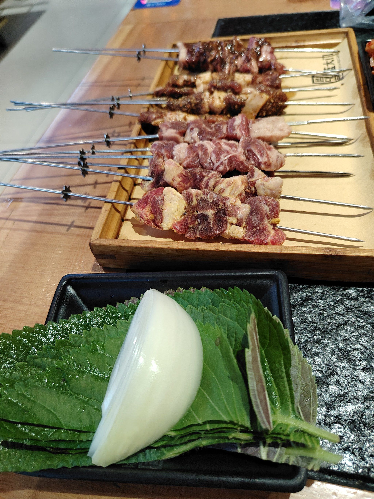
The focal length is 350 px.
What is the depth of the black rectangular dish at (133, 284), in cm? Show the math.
Endpoints: (31, 475), (306, 475)
True size ≈ 17.9 cm
Apparent size = 306 − 31 = 275 px
Distance from the camera = focal length × true size / apparent size = 350 × 17.9 / 275 = 22.8 cm
